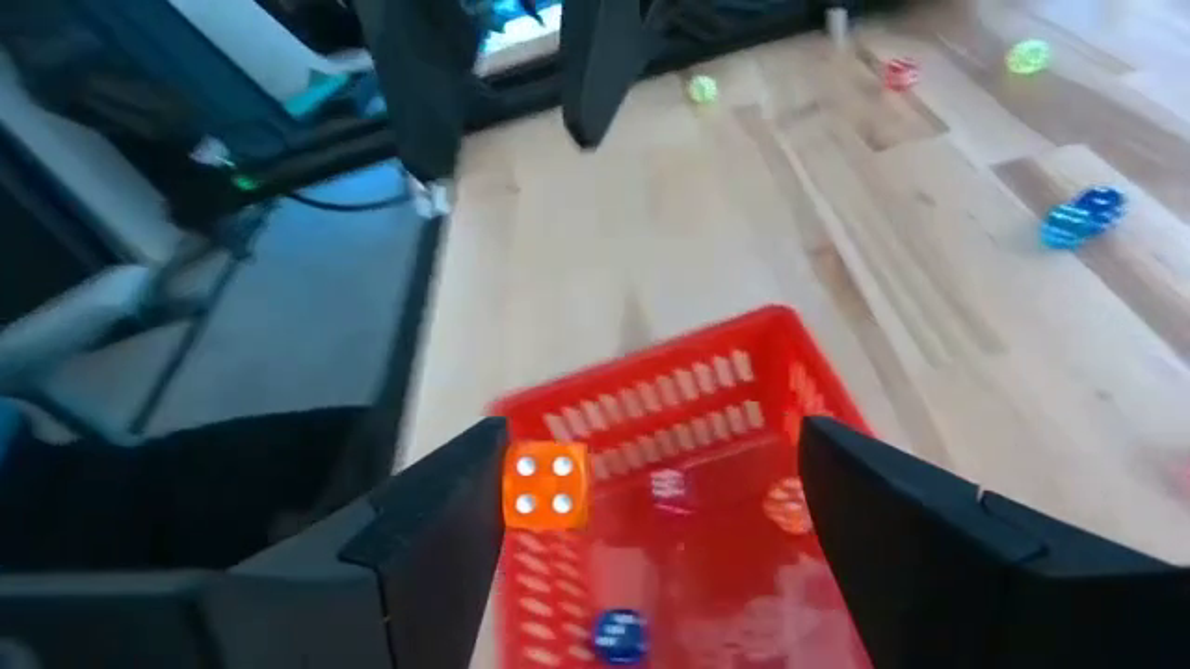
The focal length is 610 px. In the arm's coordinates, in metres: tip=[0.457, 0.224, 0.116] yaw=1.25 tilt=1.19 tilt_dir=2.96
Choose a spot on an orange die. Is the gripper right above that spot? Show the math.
Orange die: at (543, 487)
Spot straight below the gripper: (765, 654)
Offset right in the image ~ -0.022 m
Offset up in the image ~ -0.008 m (measured in the arm's xy plane; from this camera angle, the point appears above the landing spot)
Image right, in the arm's axes = (cos(yaw), sin(yaw)) = (cos(1.25), sin(1.25)) = (0.315, 0.949)
Image up, in the arm's axes = (-sin(yaw), cos(yaw)) = (-0.949, 0.315)
Move = offset right * image right + offset up * image up = -0.022 * (0.315, 0.949) + (-0.008) * (-0.949, 0.315) = (0.001, -0.023) m
New position = tip + move = (0.457, 0.224) + (0.001, -0.023) = (0.458, 0.201) m
Distance to move = sqrt(0.001**2 + (-0.023)**2) = 0.023 m
Lined up (within 0.02 m)? 0.023 >= 0.02, so no
